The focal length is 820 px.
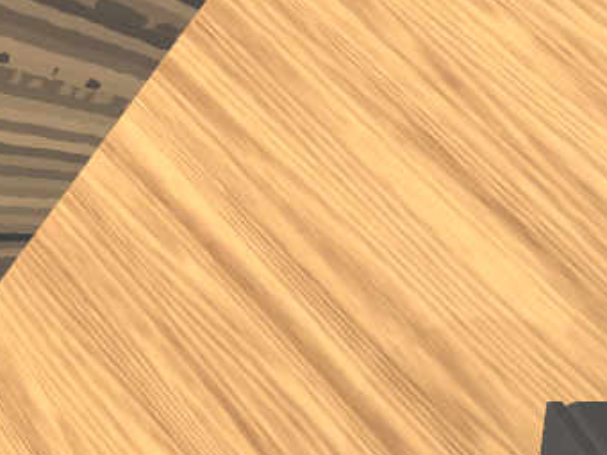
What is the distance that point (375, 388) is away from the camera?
251 mm

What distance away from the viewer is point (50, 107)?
2.771 ft

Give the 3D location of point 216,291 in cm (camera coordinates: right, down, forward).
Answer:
(-2.9, 2.2, 27.4)

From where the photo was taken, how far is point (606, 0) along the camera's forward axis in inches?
8.97

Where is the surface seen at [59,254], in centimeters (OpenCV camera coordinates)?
(-9.1, 1.0, 30.1)

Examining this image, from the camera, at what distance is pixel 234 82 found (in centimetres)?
27.2

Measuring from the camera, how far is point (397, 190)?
25.0 cm

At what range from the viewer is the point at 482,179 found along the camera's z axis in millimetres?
240

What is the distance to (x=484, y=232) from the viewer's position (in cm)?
23.9

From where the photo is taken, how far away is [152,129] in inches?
11.21

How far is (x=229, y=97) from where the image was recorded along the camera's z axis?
0.895ft
